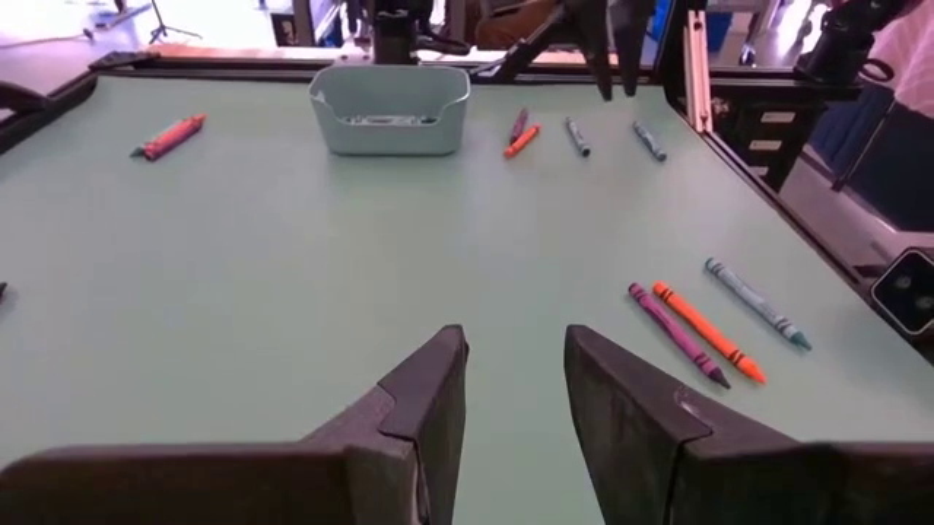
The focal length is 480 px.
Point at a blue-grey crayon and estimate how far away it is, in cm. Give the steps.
Position in the image: (721, 271)
Endpoints: (707, 260), (810, 349)
Size in pixels = √((810 - 707)² + (349 - 260)²) = 136 px
Real size ≈ 9.0 cm
Distance = focal length × real size / size in pixels = 480 × 9.0 / 136 = 31.8 cm
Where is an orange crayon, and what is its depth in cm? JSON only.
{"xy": [673, 299], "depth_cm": 32.1}
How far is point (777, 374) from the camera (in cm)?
28.8
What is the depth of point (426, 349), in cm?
9.2
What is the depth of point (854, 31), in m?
0.585
